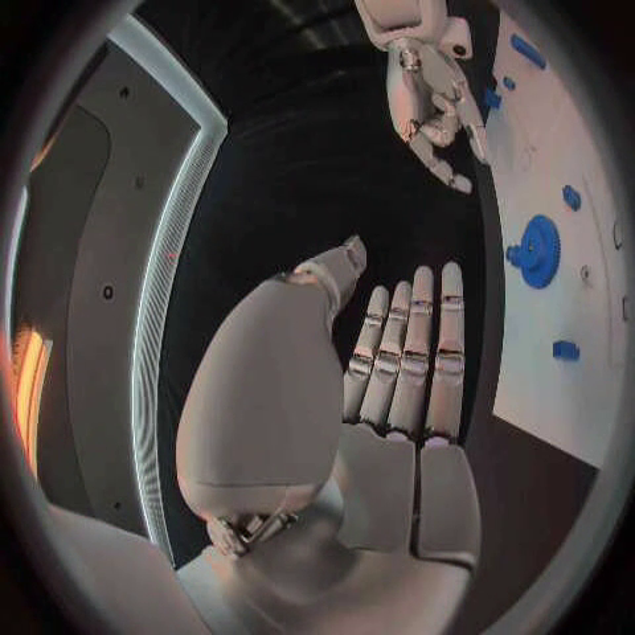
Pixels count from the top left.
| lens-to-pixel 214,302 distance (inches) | 27.0 |
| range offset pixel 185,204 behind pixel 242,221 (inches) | 8.1 |
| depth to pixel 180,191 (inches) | 34.8 |
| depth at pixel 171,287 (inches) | 34.8 |
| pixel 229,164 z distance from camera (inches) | 34.8 |
